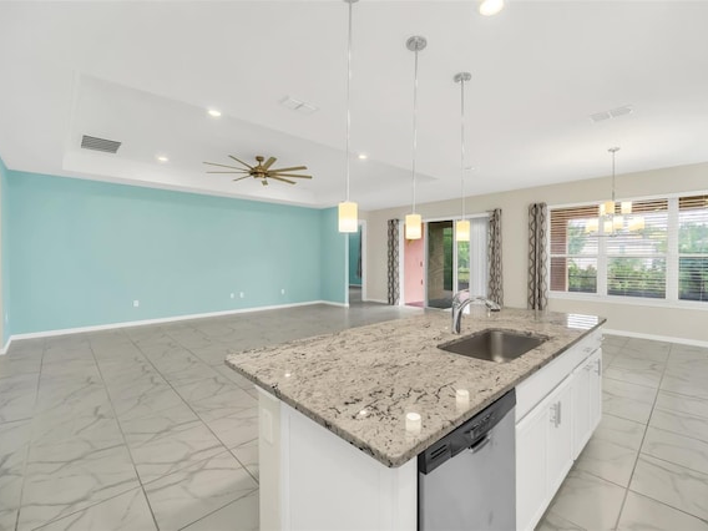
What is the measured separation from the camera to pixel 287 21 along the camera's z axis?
1.92 metres

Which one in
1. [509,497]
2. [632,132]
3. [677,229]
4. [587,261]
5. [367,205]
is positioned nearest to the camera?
[509,497]

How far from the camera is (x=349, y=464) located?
964mm

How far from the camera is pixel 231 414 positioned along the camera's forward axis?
2711mm

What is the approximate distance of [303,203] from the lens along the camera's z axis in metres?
7.78

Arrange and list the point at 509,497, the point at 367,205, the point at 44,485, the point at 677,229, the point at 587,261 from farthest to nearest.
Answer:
the point at 367,205 > the point at 587,261 > the point at 677,229 > the point at 44,485 > the point at 509,497

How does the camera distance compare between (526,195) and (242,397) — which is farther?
(526,195)

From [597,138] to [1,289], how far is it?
759 cm

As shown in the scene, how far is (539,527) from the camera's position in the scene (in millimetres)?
1524

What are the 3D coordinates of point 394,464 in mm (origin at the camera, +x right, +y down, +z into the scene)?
(96, 458, 749)

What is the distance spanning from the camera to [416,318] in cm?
242

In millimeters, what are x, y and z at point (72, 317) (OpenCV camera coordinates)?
(-4543, 844, 5568)

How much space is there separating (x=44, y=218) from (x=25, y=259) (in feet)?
2.19

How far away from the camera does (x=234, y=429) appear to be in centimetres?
248

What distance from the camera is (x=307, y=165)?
18.1ft

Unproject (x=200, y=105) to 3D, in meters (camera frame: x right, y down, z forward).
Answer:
(-1.33, -1.40, 2.93)

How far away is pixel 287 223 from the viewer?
8177 mm

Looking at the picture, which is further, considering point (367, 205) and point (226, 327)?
point (367, 205)

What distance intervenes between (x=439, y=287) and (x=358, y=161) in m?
5.28

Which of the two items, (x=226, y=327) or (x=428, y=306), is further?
(x=428, y=306)

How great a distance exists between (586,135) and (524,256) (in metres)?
3.07

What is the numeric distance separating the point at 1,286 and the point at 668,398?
7.66 meters

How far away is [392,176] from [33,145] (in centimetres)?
489
